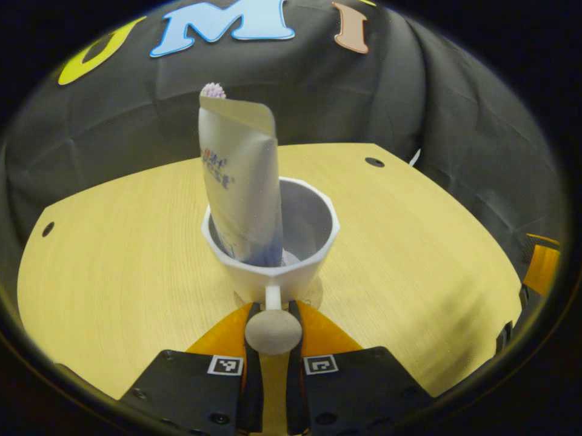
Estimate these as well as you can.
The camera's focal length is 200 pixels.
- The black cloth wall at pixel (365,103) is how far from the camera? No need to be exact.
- About 467mm
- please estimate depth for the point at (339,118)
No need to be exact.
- About 520mm
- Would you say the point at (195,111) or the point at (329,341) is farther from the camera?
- The point at (195,111)
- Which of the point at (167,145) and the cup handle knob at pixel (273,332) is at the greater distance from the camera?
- The point at (167,145)
